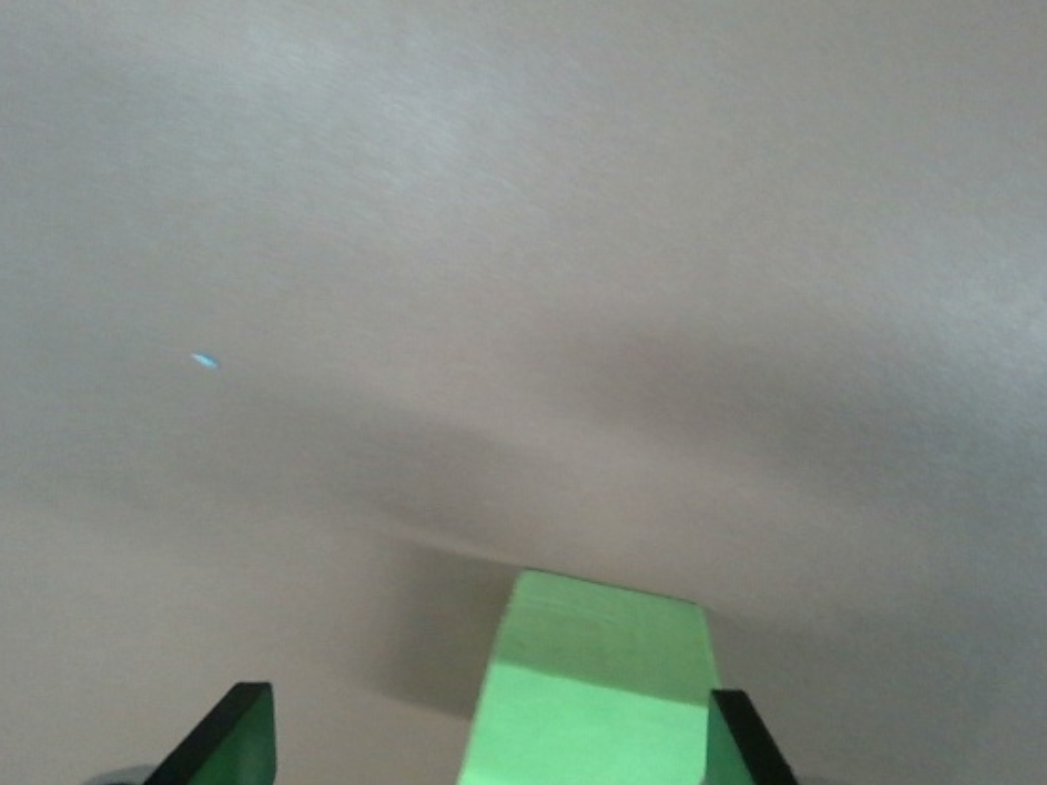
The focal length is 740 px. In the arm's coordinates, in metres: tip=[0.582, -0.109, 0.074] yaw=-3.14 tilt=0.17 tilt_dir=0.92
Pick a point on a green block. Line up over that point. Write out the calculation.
Green block: at (590, 732)
Going straight down, the gripper lands at: (505, 676)
Gap right in the picture ≈ 0.021 m
Gap up in the picture ≈ -0.015 m
Picture right, in the arm's axes = (cos(yaw), sin(yaw)) = (cos(-3.14), sin(-3.14)) = (-1.000, -0.002)
Picture up, in the arm's axes = (-sin(yaw), cos(yaw)) = (0.002, -1.000)
Move = gap right × picture right + gap up × picture up = 0.021 × (-1.000, -0.002) + (-0.015) × (0.002, -1.000) = (-0.021, 0.015) m
Target = tip + move = (0.582, -0.109) + (-0.021, 0.015) = (0.561, -0.094) m
Distance to move = √((-0.021)² + 0.015²) = 0.026 m
Lined up before moving (within 0.02 m)? 0.026 ≥ 0.02, so no
